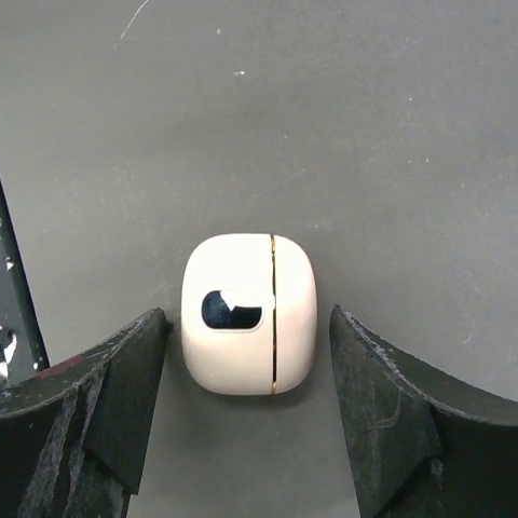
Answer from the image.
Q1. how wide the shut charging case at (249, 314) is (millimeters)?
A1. The shut charging case at (249, 314): about 43 mm.

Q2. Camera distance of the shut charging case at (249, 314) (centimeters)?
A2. 13.1 cm, roughly.

